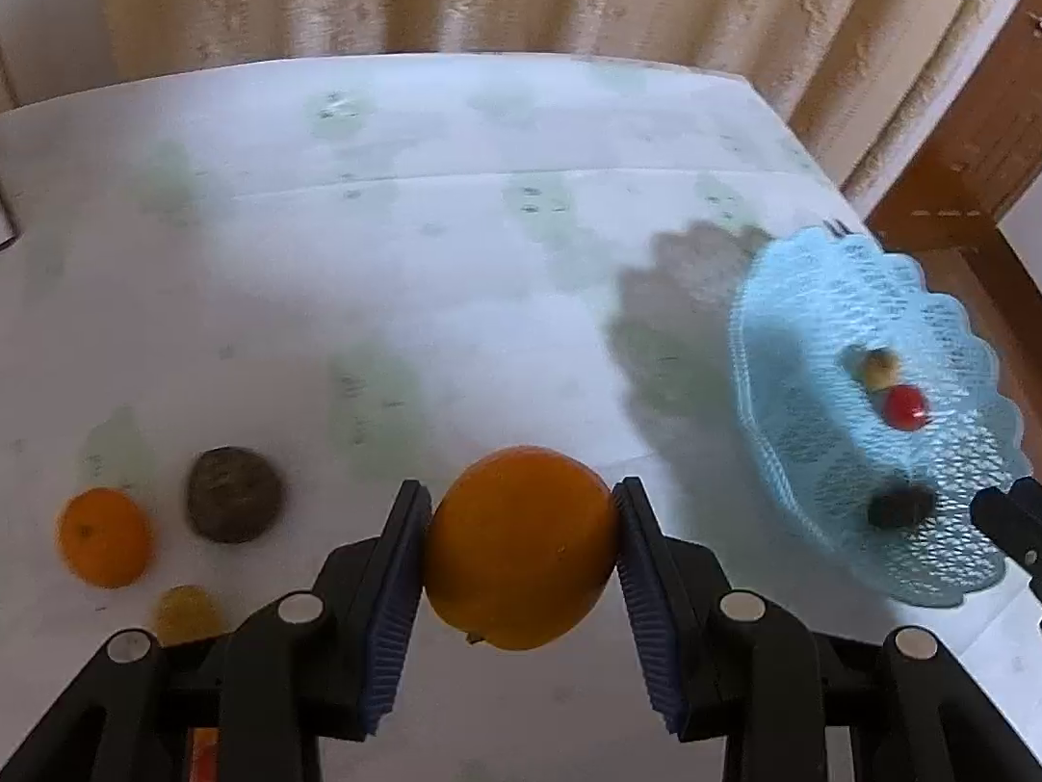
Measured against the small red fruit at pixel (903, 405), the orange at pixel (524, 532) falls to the left in the image.
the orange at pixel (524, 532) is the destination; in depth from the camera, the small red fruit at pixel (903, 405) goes closer
